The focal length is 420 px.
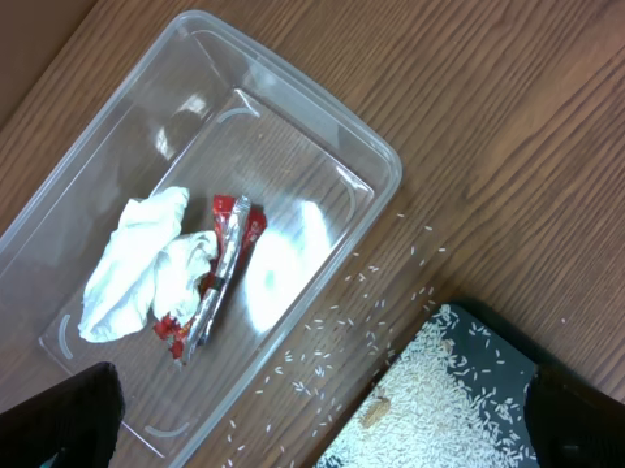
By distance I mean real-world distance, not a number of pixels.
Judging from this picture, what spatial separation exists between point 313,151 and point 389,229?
0.09 metres

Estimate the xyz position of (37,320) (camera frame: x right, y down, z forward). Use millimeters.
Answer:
(-235, 74, 363)

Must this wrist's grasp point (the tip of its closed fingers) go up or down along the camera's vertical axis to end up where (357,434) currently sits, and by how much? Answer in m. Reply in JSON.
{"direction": "down", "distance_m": 0.126}

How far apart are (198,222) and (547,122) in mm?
304

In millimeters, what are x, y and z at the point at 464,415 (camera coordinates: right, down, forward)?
(119, 142, 326)

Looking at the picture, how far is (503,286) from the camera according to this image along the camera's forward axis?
1.096ft

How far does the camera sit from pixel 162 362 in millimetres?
366

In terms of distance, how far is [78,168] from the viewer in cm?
29.0

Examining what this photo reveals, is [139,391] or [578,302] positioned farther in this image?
[139,391]

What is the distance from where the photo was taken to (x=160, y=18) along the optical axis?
0.39 m

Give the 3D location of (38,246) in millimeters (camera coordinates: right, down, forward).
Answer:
(-198, 9, 307)

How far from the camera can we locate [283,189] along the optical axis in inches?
14.25

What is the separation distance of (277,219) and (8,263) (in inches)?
7.69

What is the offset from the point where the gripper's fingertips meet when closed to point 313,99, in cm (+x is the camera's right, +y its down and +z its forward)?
(-0.1, -12.1, 17.7)

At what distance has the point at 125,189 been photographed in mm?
350

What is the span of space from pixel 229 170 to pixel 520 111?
0.815ft

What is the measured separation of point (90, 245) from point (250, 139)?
0.16m

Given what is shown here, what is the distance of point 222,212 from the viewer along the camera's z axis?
33.5cm

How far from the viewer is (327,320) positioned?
1.149 feet

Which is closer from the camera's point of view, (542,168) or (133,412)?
(542,168)

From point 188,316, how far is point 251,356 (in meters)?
0.07

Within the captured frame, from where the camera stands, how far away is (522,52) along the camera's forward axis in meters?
0.34

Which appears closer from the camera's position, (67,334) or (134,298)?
(134,298)

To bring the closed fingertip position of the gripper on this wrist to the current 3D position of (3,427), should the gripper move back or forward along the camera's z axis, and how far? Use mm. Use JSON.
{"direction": "back", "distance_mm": 30}

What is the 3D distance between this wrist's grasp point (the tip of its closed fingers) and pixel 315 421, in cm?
27.9
